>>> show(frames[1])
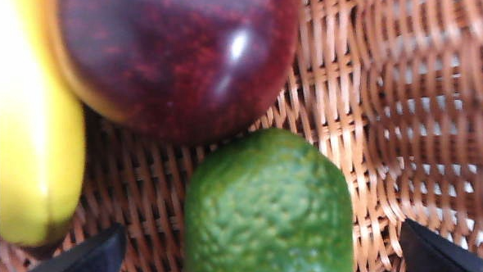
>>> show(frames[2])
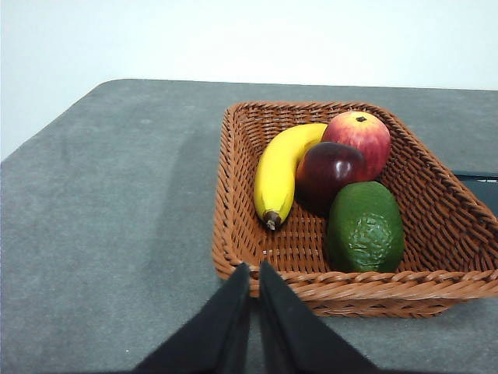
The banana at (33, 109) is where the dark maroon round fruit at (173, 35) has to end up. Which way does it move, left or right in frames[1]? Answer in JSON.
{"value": "left"}
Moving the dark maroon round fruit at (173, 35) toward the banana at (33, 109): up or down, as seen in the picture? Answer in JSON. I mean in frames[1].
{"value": "down"}
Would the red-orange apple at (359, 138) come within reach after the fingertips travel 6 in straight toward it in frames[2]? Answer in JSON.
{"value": false}
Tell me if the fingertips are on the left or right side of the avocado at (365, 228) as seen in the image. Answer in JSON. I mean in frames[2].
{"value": "left"}
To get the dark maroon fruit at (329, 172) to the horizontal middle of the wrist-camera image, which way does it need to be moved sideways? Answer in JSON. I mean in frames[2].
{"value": "left"}
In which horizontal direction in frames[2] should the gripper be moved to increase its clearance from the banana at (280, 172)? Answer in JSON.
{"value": "left"}
